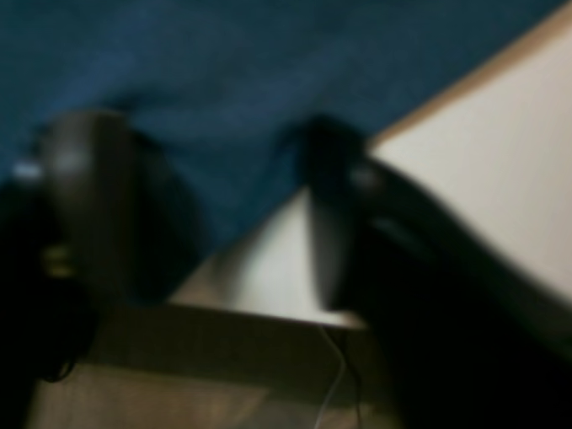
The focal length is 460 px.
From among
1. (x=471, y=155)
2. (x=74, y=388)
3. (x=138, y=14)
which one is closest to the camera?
(x=138, y=14)

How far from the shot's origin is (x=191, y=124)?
98 mm

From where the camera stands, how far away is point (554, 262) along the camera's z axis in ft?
0.429

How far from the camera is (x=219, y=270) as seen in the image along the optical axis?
0.110m

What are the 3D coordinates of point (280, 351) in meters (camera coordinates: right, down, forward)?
(-0.017, 0.277, 0.972)

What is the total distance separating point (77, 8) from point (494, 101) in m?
0.099

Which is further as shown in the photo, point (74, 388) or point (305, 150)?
point (74, 388)

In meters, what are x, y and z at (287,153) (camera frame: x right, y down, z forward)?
(0.000, -0.013, 0.102)

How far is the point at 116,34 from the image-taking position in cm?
9.3

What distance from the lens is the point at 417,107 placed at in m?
0.113

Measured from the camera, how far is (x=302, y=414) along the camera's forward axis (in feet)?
3.344

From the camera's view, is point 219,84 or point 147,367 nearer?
point 219,84

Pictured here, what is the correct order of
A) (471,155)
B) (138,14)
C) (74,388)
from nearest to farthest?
(138,14)
(471,155)
(74,388)

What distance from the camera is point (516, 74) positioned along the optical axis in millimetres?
116

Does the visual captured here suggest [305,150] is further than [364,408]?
No

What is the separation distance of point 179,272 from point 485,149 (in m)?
0.079

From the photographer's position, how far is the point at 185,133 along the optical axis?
0.322 ft

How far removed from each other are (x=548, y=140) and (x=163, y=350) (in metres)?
0.905

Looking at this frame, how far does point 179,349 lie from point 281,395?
23.9 centimetres

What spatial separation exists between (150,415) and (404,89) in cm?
100.1

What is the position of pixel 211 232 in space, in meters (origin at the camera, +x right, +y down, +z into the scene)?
(-0.017, 0.004, 0.102)

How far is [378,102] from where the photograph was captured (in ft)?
0.357
